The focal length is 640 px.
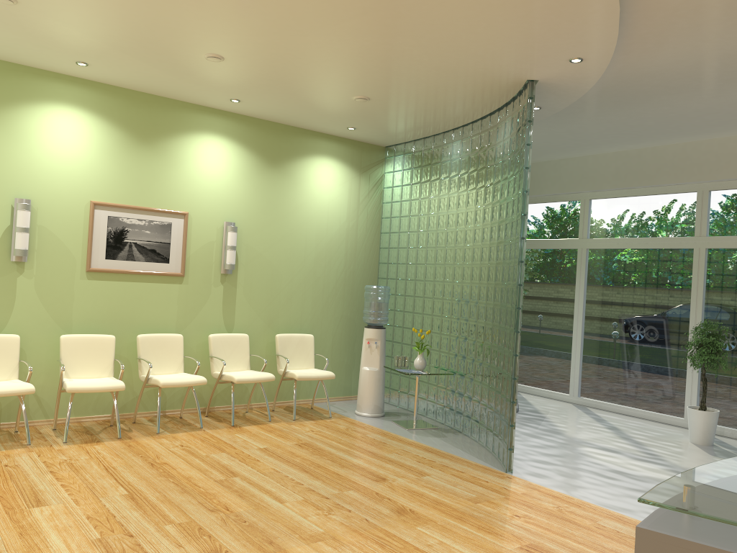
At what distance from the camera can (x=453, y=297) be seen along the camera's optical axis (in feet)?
23.3

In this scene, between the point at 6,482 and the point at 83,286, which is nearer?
the point at 6,482

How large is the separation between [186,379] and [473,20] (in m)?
4.14

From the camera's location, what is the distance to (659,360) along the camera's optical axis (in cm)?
812

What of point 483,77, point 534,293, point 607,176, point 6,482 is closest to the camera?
point 6,482

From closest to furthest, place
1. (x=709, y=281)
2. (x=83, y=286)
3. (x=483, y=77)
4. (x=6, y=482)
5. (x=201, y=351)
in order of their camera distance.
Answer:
(x=6, y=482) → (x=483, y=77) → (x=83, y=286) → (x=201, y=351) → (x=709, y=281)

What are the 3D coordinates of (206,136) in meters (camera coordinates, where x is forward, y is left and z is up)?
(6.98, 1.77, 1.53)

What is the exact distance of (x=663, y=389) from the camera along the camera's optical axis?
8.06m

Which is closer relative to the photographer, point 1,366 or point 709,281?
point 1,366

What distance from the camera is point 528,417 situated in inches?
310

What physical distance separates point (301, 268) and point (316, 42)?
3393 mm

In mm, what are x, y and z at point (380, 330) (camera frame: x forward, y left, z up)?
(7370, -137, -627)

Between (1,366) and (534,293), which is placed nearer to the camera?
(1,366)

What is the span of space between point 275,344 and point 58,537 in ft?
13.4

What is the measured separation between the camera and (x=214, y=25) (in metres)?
4.66

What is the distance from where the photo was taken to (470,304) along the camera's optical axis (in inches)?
266

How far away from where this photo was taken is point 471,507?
14.8ft

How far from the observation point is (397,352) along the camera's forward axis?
806cm

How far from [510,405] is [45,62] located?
5.13m

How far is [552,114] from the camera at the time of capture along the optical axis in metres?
6.47

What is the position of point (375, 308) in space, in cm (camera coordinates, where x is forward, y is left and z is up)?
(734, -8, -37)

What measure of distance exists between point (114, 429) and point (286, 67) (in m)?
3.73

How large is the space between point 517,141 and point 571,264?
12.9 feet
